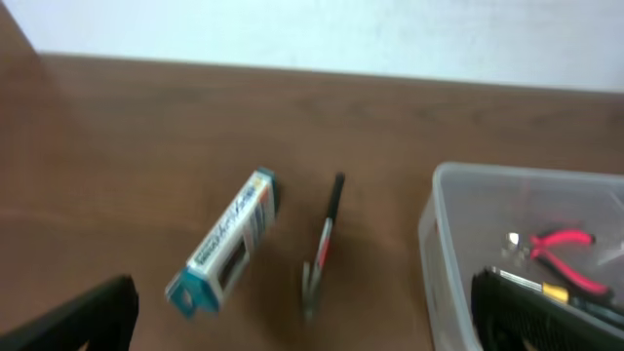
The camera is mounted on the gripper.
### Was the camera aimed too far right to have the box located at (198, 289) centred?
yes

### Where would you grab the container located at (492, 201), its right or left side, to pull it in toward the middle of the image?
left

